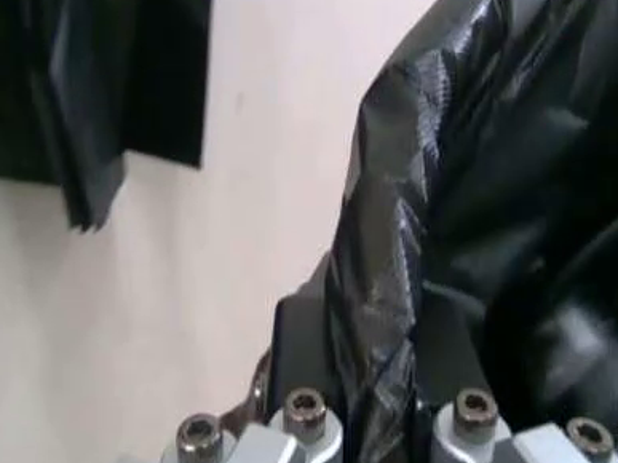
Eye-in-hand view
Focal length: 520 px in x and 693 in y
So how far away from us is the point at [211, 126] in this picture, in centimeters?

I'd estimate 48.2 cm.

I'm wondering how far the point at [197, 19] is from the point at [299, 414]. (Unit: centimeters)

Approximately 34.1 cm.

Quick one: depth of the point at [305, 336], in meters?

It's 0.105 m away.

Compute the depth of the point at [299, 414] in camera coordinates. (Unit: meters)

That's 0.089 m.

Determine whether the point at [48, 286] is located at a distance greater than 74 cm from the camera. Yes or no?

No

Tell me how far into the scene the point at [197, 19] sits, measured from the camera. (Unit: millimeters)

Roughly 390 mm.

